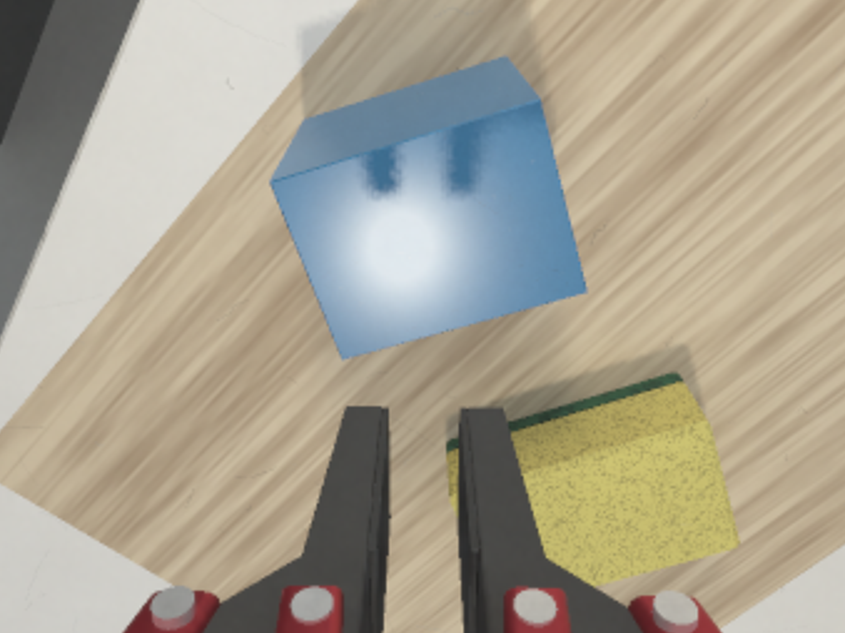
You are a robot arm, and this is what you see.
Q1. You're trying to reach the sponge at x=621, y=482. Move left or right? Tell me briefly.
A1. Right!

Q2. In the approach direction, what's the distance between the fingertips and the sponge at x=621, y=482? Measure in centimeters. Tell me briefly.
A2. I'd say 11.7 centimetres.

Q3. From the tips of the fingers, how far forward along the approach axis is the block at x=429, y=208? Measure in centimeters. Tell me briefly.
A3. Roughly 7.6 centimetres ahead of the tips.

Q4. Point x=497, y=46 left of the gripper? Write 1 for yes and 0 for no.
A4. 0

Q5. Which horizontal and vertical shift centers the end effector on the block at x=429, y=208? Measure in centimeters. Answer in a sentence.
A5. The move is 0.1 centimetres to the right and 2.2 centimetres up.

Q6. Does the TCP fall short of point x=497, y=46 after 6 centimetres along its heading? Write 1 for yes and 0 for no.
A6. 1

